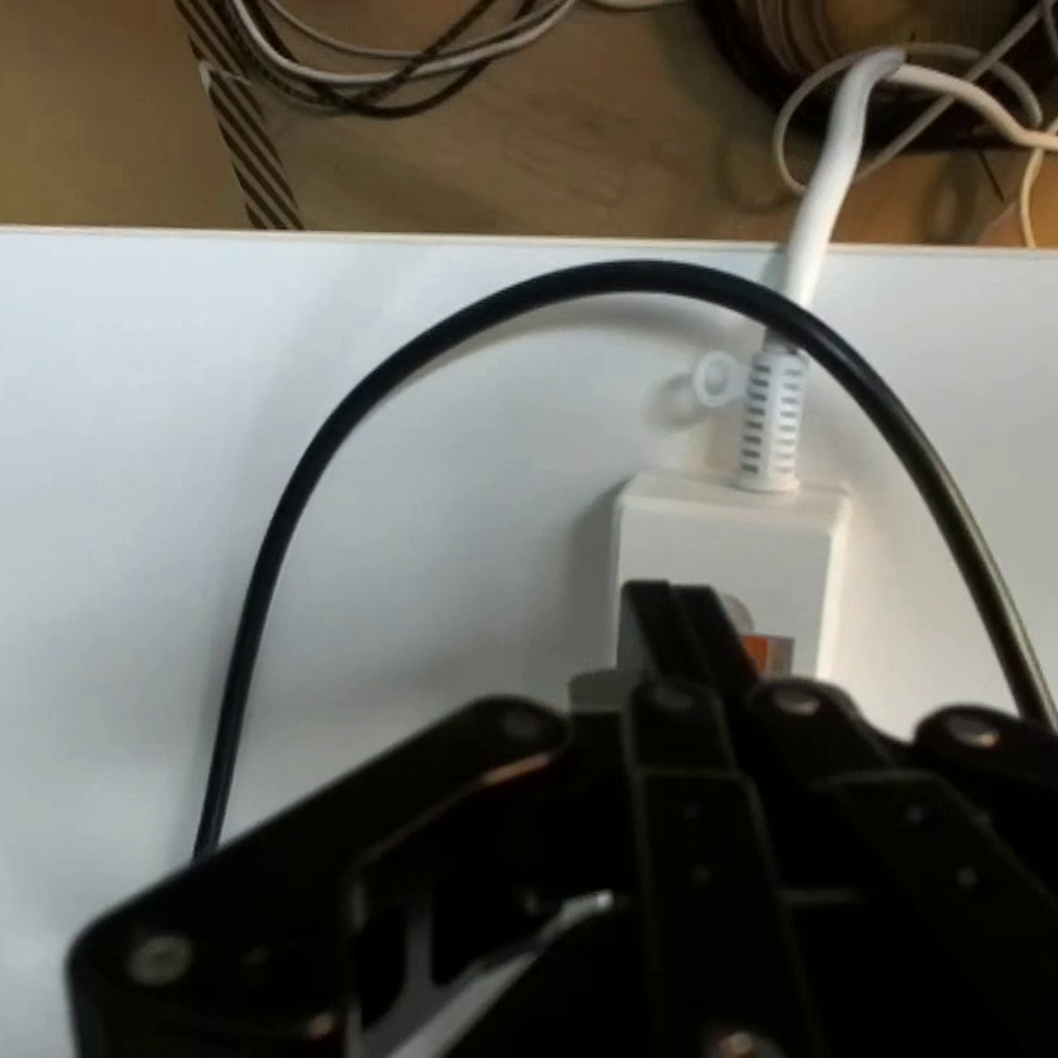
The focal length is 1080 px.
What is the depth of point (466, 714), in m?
0.123
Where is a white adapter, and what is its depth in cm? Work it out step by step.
Location: (713, 534)
Edges: (614, 562), (837, 585)
Size in the image = √((837 - 614)² + (585 - 562)²) = 224 px
Physical size ≈ 4.7 cm
Depth = focal length · physical size / size in the image = 1080 · 4.7 / 224 = 22.7 cm
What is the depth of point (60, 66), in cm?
70.4
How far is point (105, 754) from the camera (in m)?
0.354
